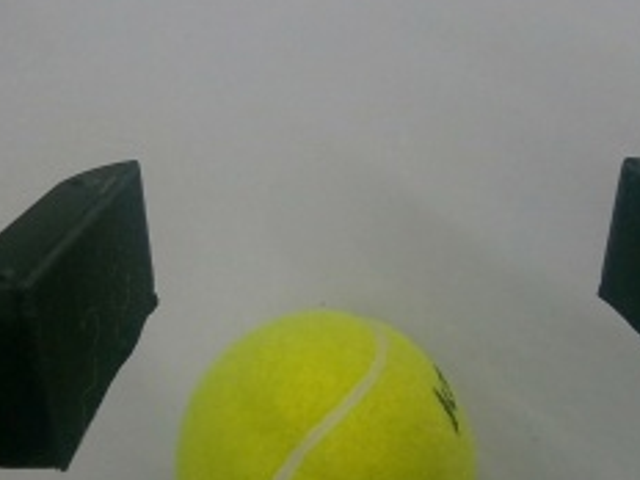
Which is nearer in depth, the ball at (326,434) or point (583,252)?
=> the ball at (326,434)
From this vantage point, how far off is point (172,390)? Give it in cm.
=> 18.5 cm
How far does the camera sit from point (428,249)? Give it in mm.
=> 191 mm
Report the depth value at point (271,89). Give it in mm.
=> 231 mm
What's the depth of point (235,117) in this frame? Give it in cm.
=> 22.8 cm
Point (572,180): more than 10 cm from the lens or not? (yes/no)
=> yes
